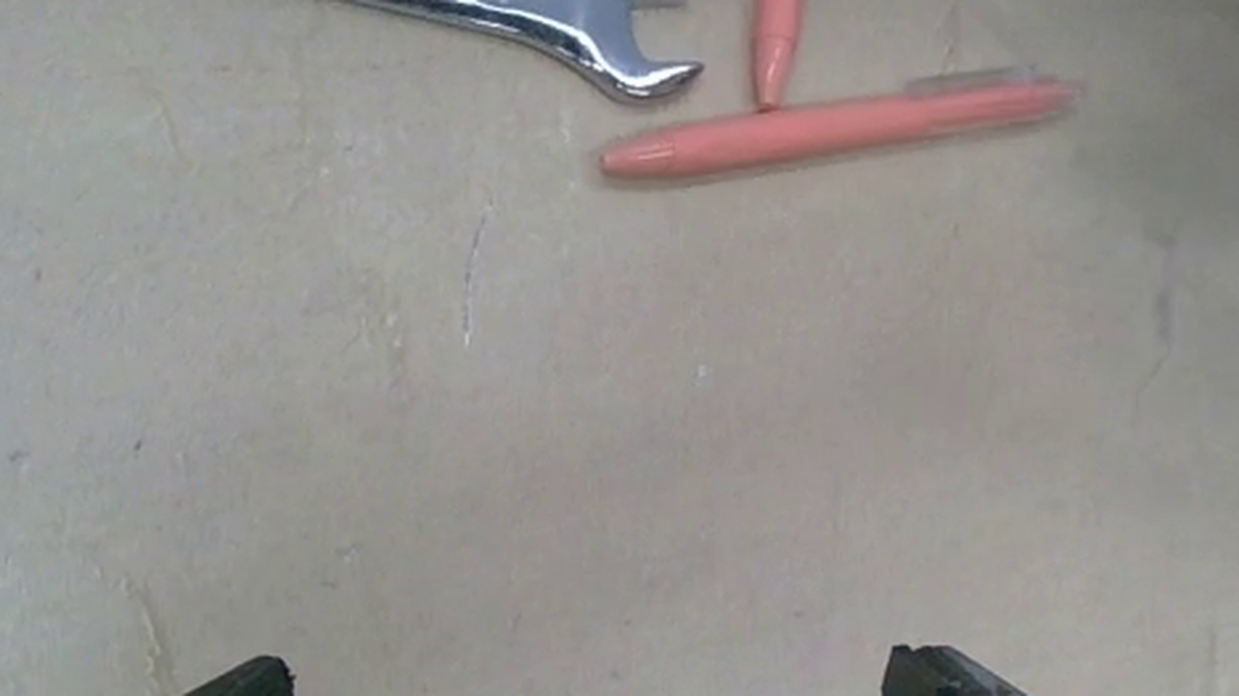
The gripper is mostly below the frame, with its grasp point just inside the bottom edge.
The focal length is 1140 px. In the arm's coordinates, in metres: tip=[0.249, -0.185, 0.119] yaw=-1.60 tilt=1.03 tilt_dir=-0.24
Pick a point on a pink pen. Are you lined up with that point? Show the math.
Pink pen: at (769, 138)
Where the gripper would land if lowered straight down: (454, 661)
Offset right in the image ≈ 0.070 m
Offset up in the image ≈ 0.128 m
Image right, in the arm's axes = (cos(yaw), sin(yaw)) = (cos(-1.60), sin(-1.60)) = (-0.029, -1.000)
Image up, in the arm's axes = (-sin(yaw), cos(yaw)) = (1.000, -0.029)
Move = offset right × image right + offset up × image up = 0.070 × (-0.029, -1.000) + 0.128 × (1.000, -0.029) = (0.126, -0.074) m
Target = tip + move = (0.249, -0.185) + (0.126, -0.074) = (0.375, -0.259) m
Length of the move = √(0.126² + (-0.074)²) = 0.146 m
Lined up (within 0.02 m)? 0.146 ≥ 0.02, so no
